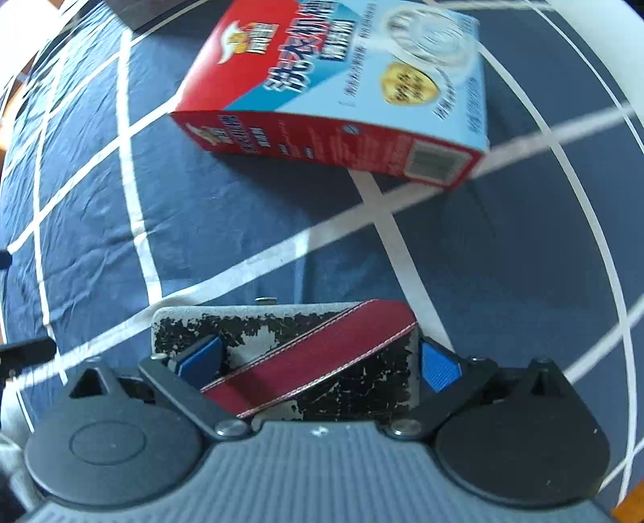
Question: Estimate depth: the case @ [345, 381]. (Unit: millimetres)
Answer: It's roughly 120 millimetres from the lens.

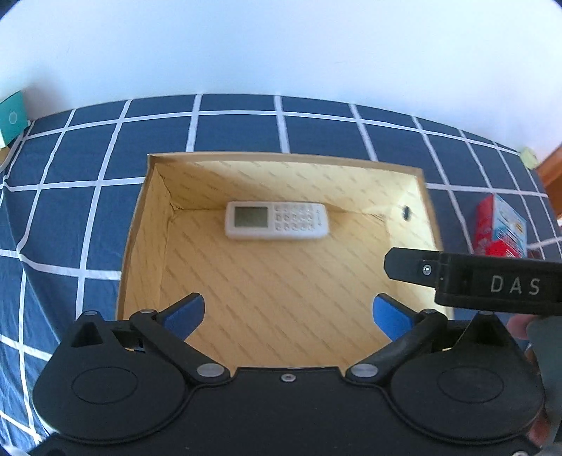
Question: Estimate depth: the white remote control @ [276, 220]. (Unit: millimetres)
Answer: It's roughly 325 millimetres from the lens.

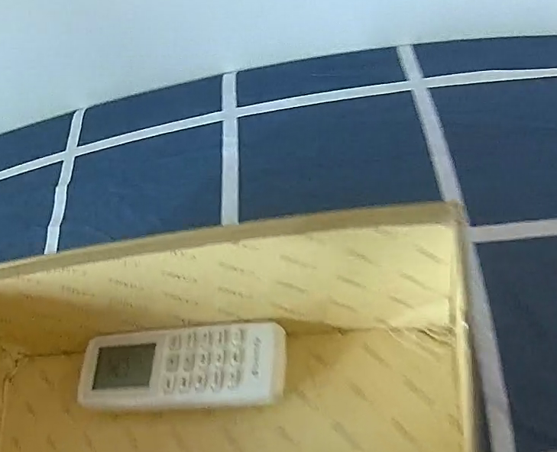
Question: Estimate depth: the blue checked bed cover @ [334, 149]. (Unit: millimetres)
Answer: It's roughly 419 millimetres from the lens.

